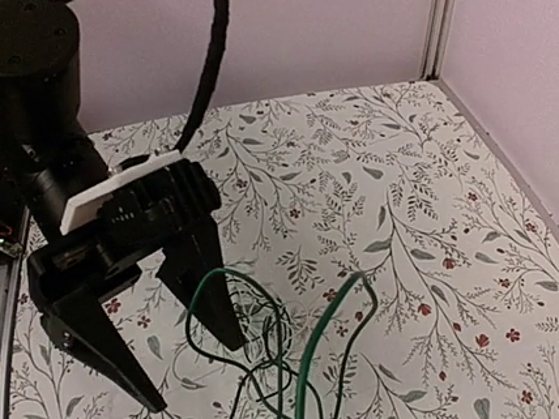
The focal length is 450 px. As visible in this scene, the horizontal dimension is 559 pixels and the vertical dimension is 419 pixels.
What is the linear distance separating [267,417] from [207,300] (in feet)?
0.65

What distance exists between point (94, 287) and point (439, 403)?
0.34 m

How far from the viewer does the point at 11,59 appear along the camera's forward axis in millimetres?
171

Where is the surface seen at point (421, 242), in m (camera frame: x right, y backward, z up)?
(0.174, -0.527, -0.039)

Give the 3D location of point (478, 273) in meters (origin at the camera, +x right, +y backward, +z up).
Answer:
(0.238, -0.493, -0.075)

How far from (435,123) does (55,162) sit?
608 millimetres

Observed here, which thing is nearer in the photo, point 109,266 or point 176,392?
point 109,266

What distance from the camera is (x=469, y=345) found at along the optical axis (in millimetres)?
430

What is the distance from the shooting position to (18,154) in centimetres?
22.5

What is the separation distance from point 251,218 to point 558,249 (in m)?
0.41

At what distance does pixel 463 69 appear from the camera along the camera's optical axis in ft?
2.38

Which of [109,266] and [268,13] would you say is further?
[268,13]

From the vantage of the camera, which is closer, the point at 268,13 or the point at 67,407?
the point at 67,407

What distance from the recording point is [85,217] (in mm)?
211

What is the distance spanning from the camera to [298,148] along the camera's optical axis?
2.147ft

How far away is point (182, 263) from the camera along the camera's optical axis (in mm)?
262

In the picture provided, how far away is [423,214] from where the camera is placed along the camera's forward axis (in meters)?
0.56
